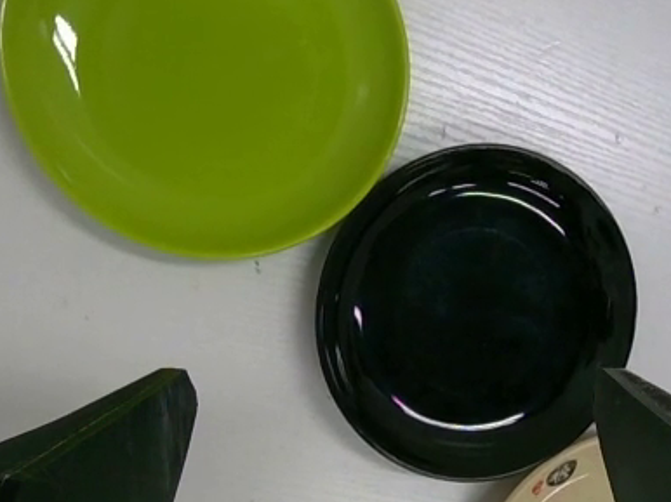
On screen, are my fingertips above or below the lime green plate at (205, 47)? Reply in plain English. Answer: In the picture, the fingertips are below the lime green plate at (205, 47).
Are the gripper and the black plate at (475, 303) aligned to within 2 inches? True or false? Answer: false
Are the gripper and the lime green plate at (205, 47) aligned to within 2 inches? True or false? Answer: false
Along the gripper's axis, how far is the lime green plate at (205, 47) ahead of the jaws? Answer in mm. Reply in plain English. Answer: The approach depth from the fingertips to the lime green plate at (205, 47) is about 164 millimetres.
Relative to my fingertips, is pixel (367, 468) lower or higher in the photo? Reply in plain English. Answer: In the photo, pixel (367, 468) appears lower than the fingertips.
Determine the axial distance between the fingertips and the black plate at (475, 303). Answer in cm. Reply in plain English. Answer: Counting only the direction the gripper points, the black plate at (475, 303) is ahead of the jaw tips by 11.4 centimetres.
